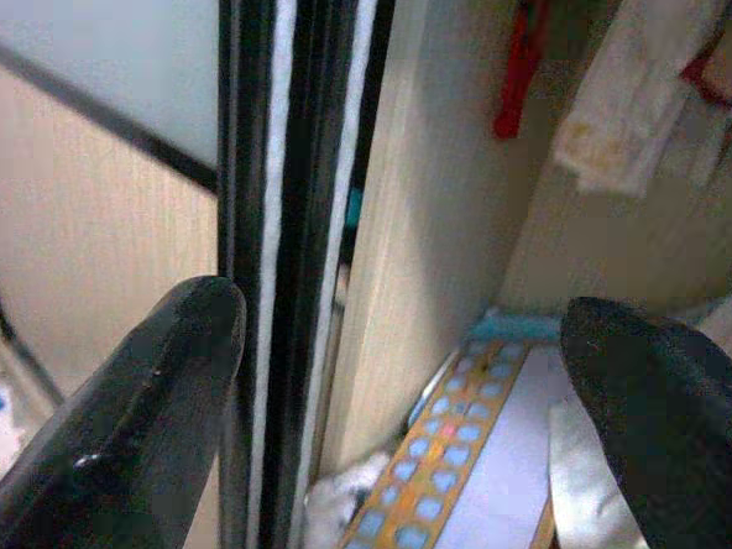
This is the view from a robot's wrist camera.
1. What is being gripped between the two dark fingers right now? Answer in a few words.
nothing
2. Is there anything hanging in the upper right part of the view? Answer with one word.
Yes
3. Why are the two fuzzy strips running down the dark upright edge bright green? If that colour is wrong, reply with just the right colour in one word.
White
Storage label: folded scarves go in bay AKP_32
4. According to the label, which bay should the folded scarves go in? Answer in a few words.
bay AKP_32
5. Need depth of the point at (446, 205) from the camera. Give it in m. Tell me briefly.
Looks like 0.519 m.
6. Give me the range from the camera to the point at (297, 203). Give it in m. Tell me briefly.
It's about 0.317 m away.
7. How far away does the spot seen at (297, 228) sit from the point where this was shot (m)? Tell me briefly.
0.326 m from the camera.
